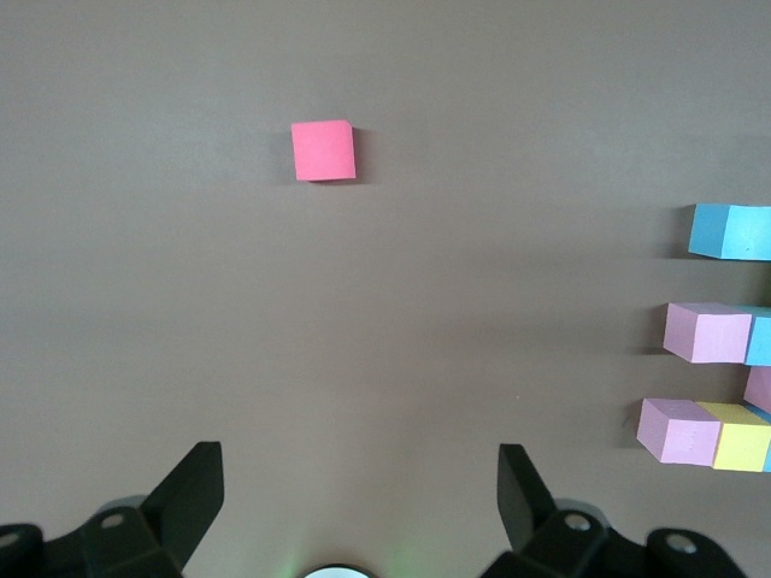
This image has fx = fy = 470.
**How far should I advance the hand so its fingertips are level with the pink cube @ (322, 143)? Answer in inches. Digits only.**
14

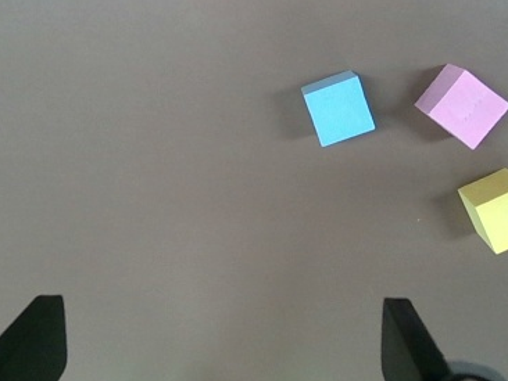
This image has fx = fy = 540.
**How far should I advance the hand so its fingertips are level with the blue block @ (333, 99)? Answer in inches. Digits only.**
16

